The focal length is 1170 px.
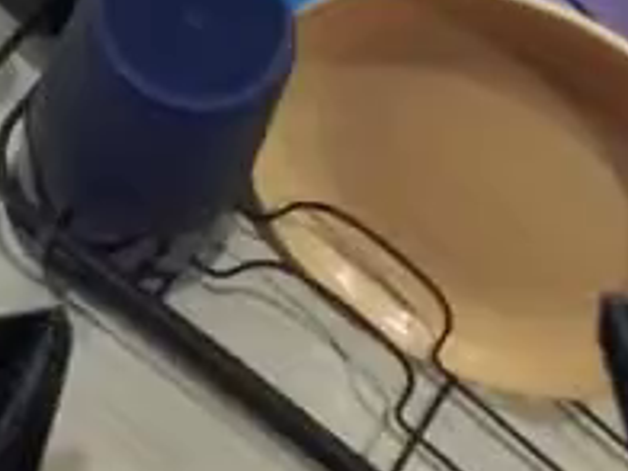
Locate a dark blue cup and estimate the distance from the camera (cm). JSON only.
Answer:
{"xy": [161, 68], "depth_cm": 28.5}

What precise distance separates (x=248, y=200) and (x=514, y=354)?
114 millimetres

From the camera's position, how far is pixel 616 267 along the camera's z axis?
0.394 meters

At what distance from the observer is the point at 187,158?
306 millimetres

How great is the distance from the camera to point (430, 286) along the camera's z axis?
1.381 feet

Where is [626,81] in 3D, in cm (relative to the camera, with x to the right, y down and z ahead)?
(8.8, -4.3, 32.8)

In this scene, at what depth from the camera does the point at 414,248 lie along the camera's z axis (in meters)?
0.424

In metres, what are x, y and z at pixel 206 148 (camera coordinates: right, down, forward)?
(-0.028, -0.022, 0.303)

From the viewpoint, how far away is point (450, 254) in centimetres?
42.0

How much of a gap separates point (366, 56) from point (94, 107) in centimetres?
10.9

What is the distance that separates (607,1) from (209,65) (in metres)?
0.241

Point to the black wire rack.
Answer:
(565, 462)

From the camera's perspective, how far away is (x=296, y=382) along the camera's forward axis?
44.8cm

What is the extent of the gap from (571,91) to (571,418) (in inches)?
7.01

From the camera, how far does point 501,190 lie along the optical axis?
393mm

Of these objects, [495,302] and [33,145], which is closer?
[33,145]

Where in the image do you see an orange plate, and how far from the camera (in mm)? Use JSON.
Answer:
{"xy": [514, 174], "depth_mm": 386}

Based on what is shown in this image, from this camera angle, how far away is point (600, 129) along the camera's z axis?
0.358m

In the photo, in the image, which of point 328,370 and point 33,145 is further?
point 328,370
